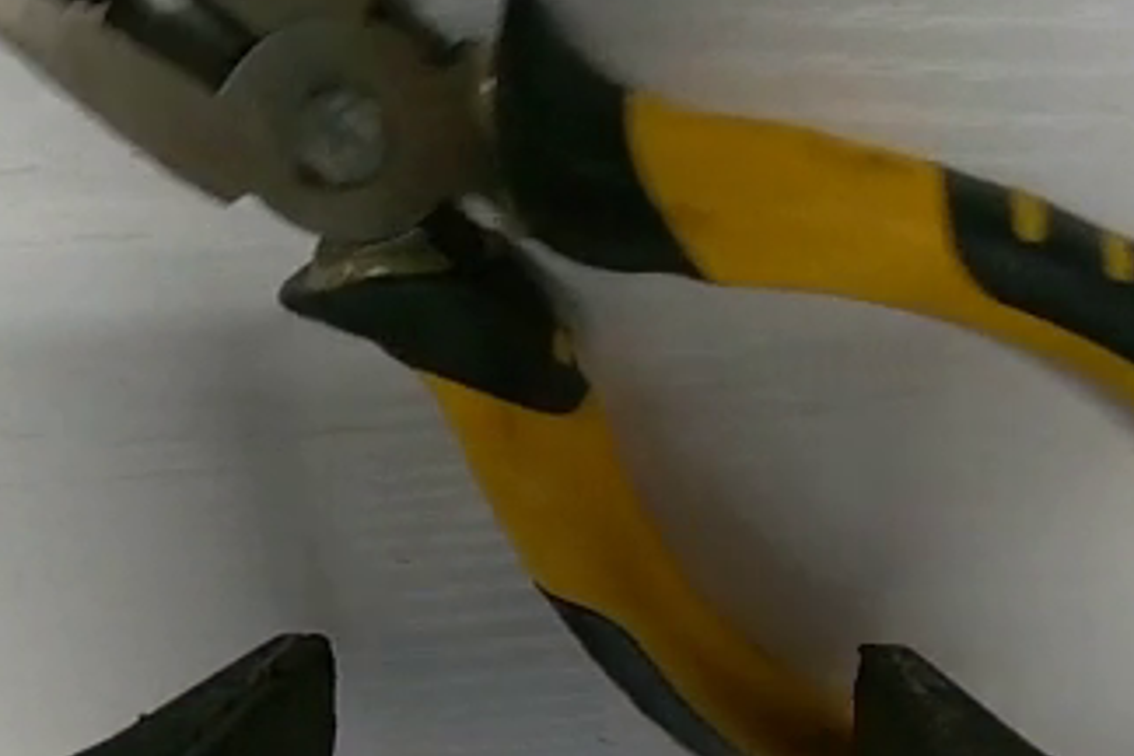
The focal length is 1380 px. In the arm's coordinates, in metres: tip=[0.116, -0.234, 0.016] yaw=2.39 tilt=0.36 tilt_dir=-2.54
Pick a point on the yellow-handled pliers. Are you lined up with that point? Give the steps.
Yellow-handled pliers: pixel (768, 243)
Going straight down, the gripper lands at: (584, 648)
Offset right in the image: about 0.016 m
Offset up in the image: about 0.052 m
Image right, in the arm's axes = (cos(yaw), sin(yaw)) = (cos(2.39), sin(2.39)) = (-0.731, 0.683)
Image up, in the arm's axes = (-sin(yaw), cos(yaw)) = (-0.683, -0.731)
Move = offset right * image right + offset up * image up = 0.016 * (-0.731, 0.683) + 0.052 * (-0.683, -0.731) = (-0.047, -0.027) m
Target = tip + move = (0.116, -0.234) + (-0.047, -0.027) = (0.069, -0.261) m
Length of the move = sqrt((-0.047)^2 + (-0.027)^2) = 0.054 m
Lined up (within 0.02 m)? 0.054 >= 0.02, so no
